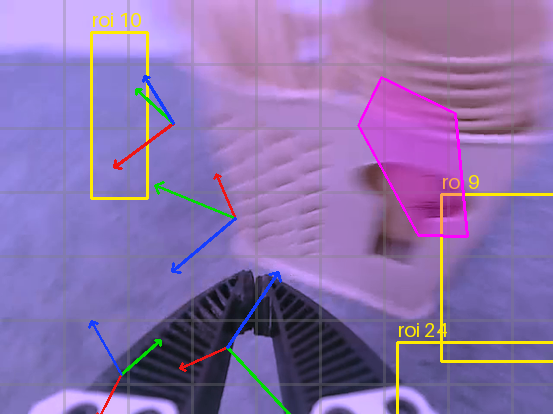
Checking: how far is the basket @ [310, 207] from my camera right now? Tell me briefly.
Estimated at 8.2 inches.

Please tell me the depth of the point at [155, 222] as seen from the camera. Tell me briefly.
11.7 inches from the camera.

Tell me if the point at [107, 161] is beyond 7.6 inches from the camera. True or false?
true

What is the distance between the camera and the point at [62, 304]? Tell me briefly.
Around 10.4 inches.

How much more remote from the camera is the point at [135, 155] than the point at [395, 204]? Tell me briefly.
The point at [135, 155] is farther by 6.0 inches.

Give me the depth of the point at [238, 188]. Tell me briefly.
The depth is 8.6 inches.

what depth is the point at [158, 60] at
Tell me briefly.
16.4 inches.

